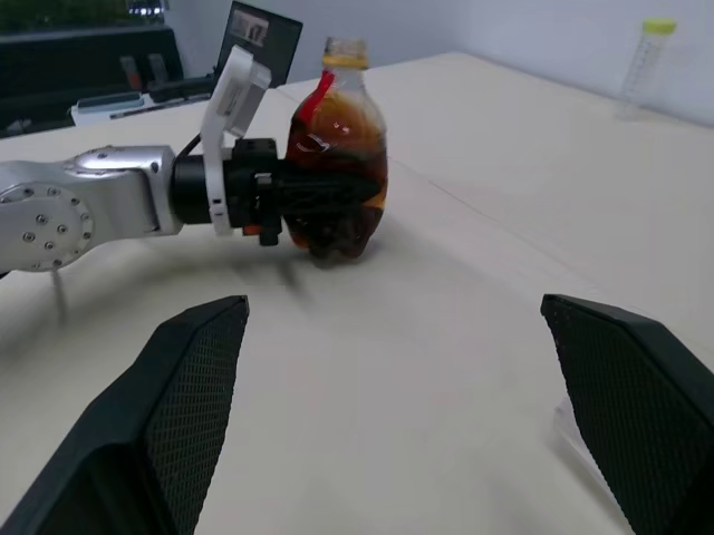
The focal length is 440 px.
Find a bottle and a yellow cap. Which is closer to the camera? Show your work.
Bottle: at (338, 130), depth ≈ 28.3 cm
Yellow cap: at (661, 27), depth ≈ 49.0 cm
Comparison: 28.3 < 49.0
Closer: bottle
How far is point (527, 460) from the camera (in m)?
0.217
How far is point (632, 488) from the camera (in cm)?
7.0
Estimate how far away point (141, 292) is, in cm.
32.4
